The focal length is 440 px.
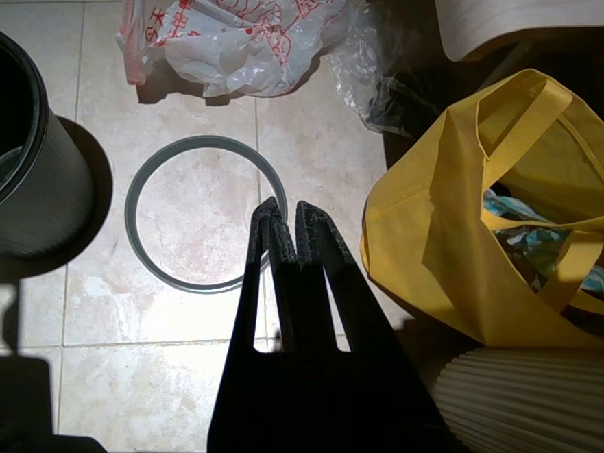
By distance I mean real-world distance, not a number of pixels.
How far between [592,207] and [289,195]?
446 millimetres

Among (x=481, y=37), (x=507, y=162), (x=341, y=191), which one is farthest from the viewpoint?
(x=341, y=191)

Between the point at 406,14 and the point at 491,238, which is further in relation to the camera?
the point at 406,14

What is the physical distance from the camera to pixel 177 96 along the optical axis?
794 millimetres

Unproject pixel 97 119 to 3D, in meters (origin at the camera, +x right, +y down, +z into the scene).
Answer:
(-0.366, -0.191, 0.754)

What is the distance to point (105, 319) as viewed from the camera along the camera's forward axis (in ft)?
2.179

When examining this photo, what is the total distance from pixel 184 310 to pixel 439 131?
454 mm

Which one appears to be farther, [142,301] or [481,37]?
[142,301]

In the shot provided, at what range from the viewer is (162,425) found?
0.636m

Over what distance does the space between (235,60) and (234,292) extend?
379 mm

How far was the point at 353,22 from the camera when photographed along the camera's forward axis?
86.9cm

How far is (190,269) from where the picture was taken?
0.704 meters

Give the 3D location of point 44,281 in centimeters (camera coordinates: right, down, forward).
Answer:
(-41.2, 8.8, 66.6)

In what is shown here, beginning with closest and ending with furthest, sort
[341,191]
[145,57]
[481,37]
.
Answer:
1. [481,37]
2. [145,57]
3. [341,191]

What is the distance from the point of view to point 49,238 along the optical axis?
606mm

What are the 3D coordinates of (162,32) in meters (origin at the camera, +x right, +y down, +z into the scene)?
(-0.209, -0.290, 0.641)

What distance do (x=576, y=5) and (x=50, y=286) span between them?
28.92 inches

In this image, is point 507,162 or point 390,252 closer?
point 507,162

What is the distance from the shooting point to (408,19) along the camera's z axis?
85.2 cm

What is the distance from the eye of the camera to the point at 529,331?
1.541ft

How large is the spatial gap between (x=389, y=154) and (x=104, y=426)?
666 mm

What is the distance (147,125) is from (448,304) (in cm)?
57.8

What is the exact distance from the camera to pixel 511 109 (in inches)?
16.47
